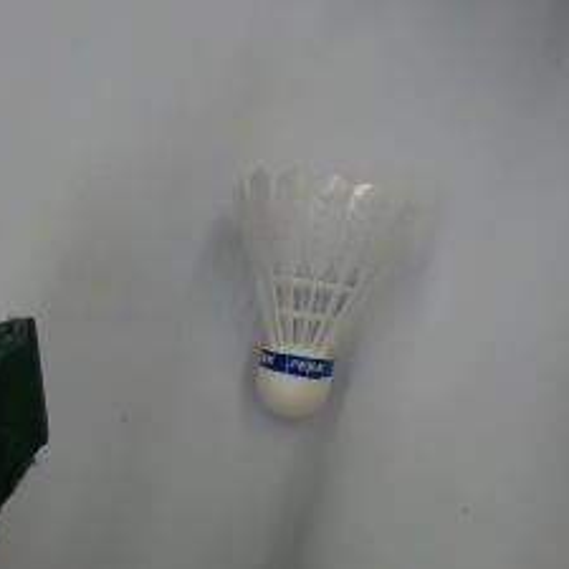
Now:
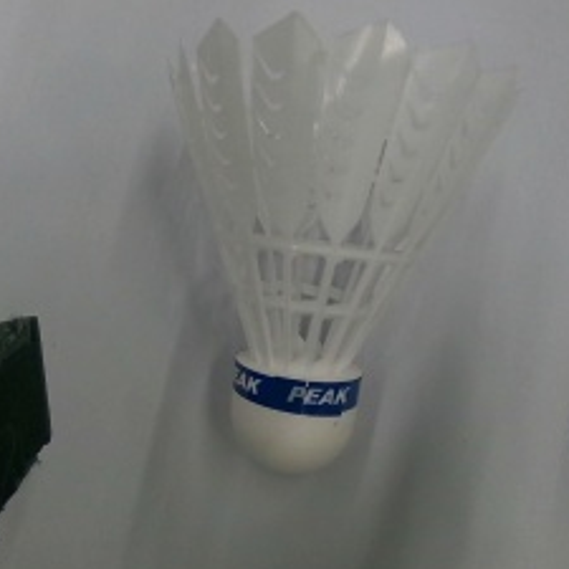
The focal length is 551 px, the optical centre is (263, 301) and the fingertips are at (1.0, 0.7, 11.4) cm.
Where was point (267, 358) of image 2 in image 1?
[278, 343]
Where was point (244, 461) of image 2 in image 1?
[260, 413]
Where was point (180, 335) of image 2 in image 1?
[227, 340]
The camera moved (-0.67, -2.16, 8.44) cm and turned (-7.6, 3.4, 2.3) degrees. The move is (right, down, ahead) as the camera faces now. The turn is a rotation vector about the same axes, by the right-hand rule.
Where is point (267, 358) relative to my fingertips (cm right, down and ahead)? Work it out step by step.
Match in image 1: (278, 343)
Lens distortion: small
Without the rotation = (278, 343) rotated by (7.6, -3.4, -2.3) degrees = (245, 270)
Disparity in y = 270 - 358 = -88 px
Pixels from centre = 270 - 301 = -31 px
Depth = (focal length × move down - pixels from centre × move ahead) / disparity = (551 × (-2.16) - (-31) × 8.44) / (-88) = (-1190.16 - (-261.64)) / (-88) = -928.52 / (-88) = 10.6 cm
Right of the camera = (x - centre x) × depth / focal length = (267 - 263) × 10.6 / 551 = 0.1 cm
Down from the camera = (y - centre y) × depth / focal length = (358 - 301) × 10.6 / 551 = 1.1 cm
Offset = (right, down, depth) - fingertips = (0.1, 1.1, 10.6) - (1.0, 0.7, 11.4) = (-0.9, 0.4, -0.8) cm
Between the fingers? yes
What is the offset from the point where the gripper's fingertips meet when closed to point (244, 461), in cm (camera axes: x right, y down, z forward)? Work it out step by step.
Match in image 1: (260, 413)
Lens distortion: small
Without the rotation = (260, 413) rotated by (7.6, -3.4, -2.3) degrees = (231, 339)
Disparity in y = 339 - 461 = -122 px
Pixels from centre = 339 - 301 = 38 px
Depth = (focal length × move down - pixels from centre × move ahead) / disparity = (551 × (-2.16) - 38 × 8.44) / (-122) = (-1190.16 - 320.72) / (-122) = -1510.88 / (-122) = 12.4 cm
Right of the camera = (x - centre x) × depth / focal length = (244 - 263) × 12.4 / 551 = -0.4 cm
Down from the camera = (y - centre y) × depth / focal length = (461 - 301) × 12.4 / 551 = 3.6 cm
Offset = (right, down, depth) - fingertips = (-0.4, 3.6, 12.4) - (1.0, 0.7, 11.4) = (-1.4, 2.9, 1.0) cm
Between the fingers? no
